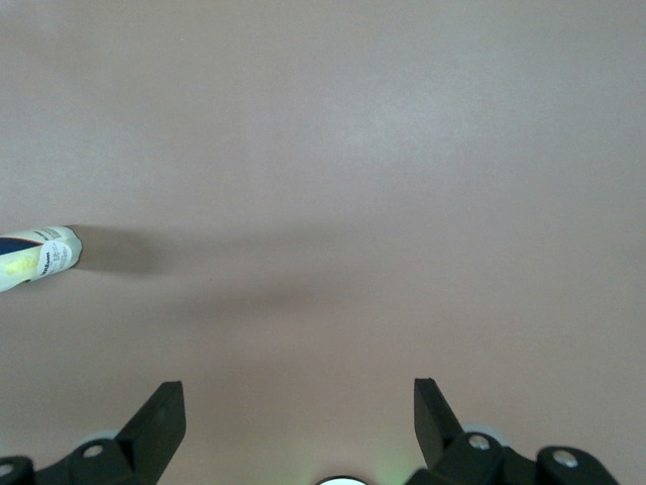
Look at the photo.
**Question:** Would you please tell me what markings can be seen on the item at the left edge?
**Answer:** It has a pale label with a dark blue patch, a yellow-green area and some dark printed text.

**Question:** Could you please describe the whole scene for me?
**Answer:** A plain, pale surface fills most of the view, with a pale cylindrical item with a printed label partly visible at the left edge, casting a shadow. Two dark gripper fingers reach in from the bottom, and a bright, rounded shape shows between them at the lower edge.

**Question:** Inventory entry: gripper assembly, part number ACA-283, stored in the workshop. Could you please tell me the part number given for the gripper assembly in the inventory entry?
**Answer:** The part number given for the gripper assembly is ACA-283.

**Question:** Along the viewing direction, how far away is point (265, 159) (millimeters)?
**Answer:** 599

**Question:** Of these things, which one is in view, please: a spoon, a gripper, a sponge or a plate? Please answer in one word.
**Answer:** Gripper

